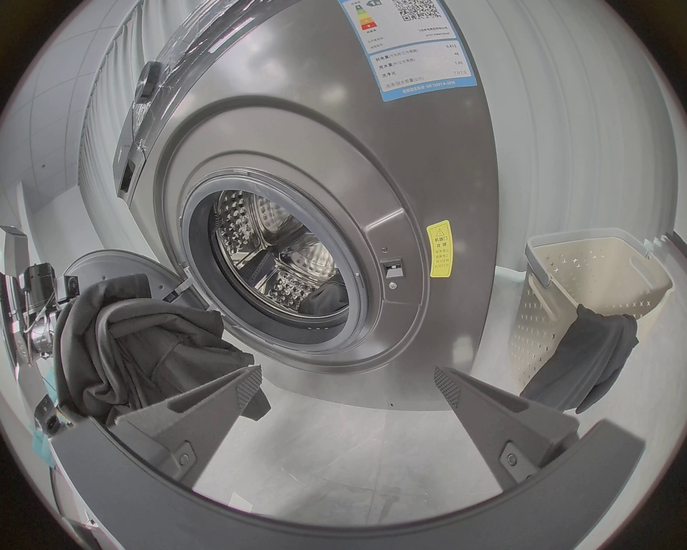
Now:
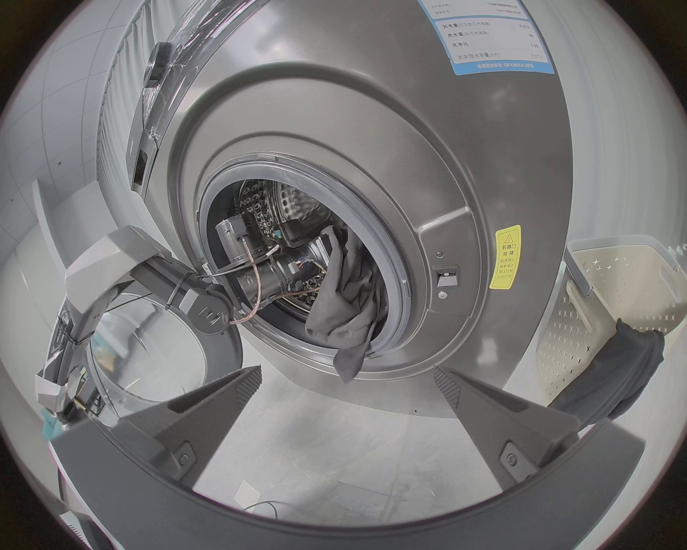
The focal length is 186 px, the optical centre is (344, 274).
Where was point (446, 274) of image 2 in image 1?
[393, 267]
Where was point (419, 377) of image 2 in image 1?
[390, 370]
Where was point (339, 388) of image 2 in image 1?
[318, 387]
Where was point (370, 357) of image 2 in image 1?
[339, 351]
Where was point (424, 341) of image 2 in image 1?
[385, 331]
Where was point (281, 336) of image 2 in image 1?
[260, 336]
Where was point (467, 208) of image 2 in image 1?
[402, 210]
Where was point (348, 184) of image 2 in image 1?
[306, 194]
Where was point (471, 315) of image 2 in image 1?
[421, 303]
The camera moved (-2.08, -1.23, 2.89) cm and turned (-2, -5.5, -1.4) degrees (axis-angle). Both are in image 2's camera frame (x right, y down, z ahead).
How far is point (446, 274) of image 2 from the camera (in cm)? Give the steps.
Same point in image 1: (393, 267)
Lens distortion: too large to triangulate
Estimated depth ≈ 14.5 cm
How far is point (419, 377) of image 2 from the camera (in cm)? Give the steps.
Same point in image 1: (390, 370)
Lens distortion: too large to triangulate
Estimated depth ≈ 25.8 cm
